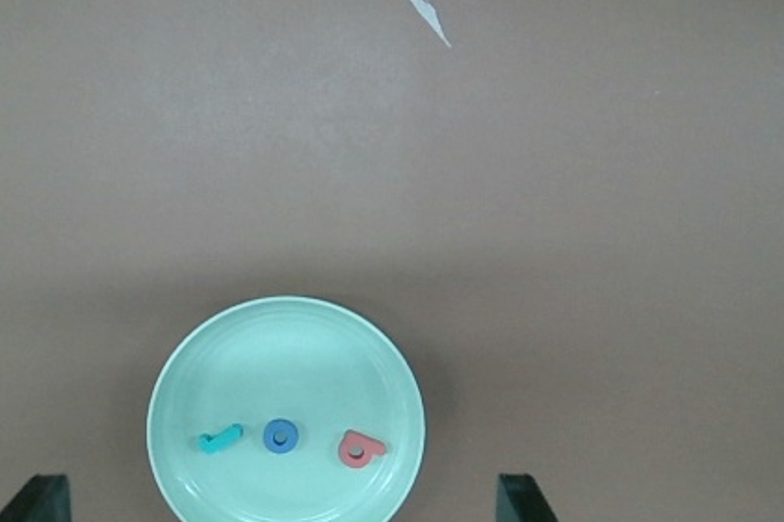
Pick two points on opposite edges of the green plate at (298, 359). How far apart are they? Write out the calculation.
True size: about 19.7 cm
Opposite edges: (147, 430), (424, 430)
Size in the image = 424 - 147 = 277 px
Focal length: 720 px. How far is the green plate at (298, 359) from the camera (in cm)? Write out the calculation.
Distance from the camera = focal length * true size / size in the image = 720 * 19.7 / 277 = 51.2 cm
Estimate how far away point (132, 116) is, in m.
0.52
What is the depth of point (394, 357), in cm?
51.4
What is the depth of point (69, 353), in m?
0.53
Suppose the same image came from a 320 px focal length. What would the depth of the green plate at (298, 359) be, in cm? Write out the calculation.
Distance from the camera = focal length * true size / size in the image = 320 * 19.7 / 277 = 22.8 cm
